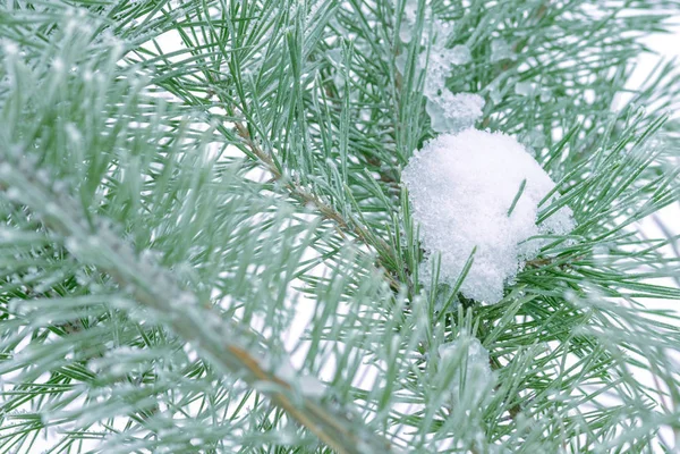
For my lab report, what is the width of the snowball-shaped snow clump at (481,209)?
=> roughly 68 mm
From the camera, how far is the snowball-shaped snow clump at (481,209)?
=> roughly 451 mm
